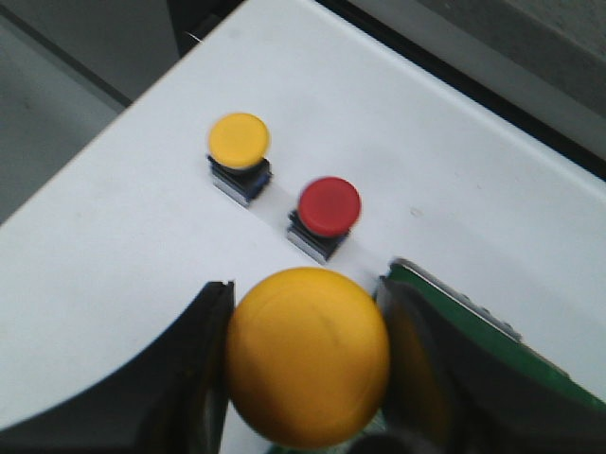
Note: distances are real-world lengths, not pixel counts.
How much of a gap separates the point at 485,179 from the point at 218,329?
0.320 meters

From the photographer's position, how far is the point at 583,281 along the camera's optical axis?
0.349 meters

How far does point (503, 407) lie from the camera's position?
6.7 cm

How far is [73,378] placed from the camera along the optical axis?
0.298 metres

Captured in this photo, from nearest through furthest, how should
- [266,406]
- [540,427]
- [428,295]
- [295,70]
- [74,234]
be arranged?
[540,427] → [266,406] → [428,295] → [74,234] → [295,70]

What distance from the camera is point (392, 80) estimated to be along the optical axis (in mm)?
397

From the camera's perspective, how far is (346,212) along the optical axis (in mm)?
273

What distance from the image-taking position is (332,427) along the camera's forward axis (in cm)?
9.7

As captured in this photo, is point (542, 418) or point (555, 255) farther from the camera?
point (555, 255)

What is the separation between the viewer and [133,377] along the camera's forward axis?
0.075 m

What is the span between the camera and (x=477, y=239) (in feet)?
1.160

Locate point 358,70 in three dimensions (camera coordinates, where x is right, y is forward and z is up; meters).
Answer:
(0.047, 0.398, 0.116)

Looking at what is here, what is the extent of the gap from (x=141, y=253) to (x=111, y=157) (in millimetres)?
80

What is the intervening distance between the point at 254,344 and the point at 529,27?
304 millimetres

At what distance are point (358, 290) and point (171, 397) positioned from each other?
0.053 meters

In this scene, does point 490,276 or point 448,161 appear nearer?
point 490,276

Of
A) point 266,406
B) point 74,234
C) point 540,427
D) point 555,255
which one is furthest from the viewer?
point 555,255

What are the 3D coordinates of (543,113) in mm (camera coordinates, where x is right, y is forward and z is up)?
(191, 373, 74)

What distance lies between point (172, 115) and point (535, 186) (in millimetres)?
294

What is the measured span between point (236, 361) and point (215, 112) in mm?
297

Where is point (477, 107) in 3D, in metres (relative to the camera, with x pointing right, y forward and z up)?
(0.147, 0.394, 0.084)

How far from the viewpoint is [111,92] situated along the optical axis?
1142 mm

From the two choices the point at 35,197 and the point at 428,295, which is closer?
the point at 428,295
